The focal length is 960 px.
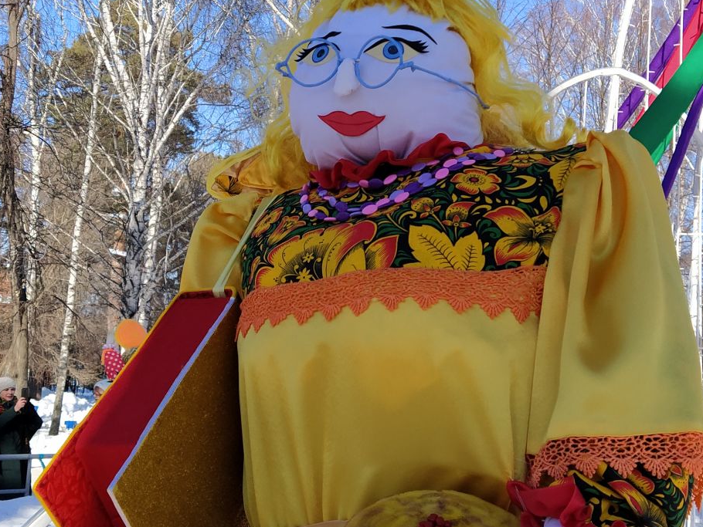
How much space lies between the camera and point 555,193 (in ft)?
5.24

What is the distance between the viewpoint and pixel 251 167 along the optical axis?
2145mm

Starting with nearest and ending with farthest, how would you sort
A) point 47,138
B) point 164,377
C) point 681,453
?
1. point 681,453
2. point 164,377
3. point 47,138

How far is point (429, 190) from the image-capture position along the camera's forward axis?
166 cm

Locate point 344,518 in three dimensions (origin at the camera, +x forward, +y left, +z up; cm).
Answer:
(156, 1, -41)

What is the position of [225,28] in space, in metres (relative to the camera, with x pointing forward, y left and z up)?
(14.96, 1.98, 3.70)

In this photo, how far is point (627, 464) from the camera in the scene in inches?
51.9

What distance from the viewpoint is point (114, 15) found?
49.3 feet

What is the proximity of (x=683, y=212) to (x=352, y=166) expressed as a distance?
6.02 metres

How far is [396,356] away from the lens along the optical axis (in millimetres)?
1513

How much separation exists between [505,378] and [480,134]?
616mm

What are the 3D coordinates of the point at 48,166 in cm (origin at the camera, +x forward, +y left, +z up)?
(1524, 482, 155)

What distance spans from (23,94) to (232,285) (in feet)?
42.7

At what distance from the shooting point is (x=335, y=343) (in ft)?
5.13

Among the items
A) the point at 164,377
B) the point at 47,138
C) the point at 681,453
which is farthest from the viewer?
the point at 47,138

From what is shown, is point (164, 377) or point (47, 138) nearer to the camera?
point (164, 377)

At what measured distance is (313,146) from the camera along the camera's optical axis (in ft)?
6.19

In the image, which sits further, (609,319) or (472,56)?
(472,56)

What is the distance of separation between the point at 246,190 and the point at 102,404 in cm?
65

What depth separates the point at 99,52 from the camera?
14.4 meters

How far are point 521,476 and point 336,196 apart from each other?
2.01 feet

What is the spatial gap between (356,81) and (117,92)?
13.7m

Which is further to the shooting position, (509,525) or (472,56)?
(472,56)
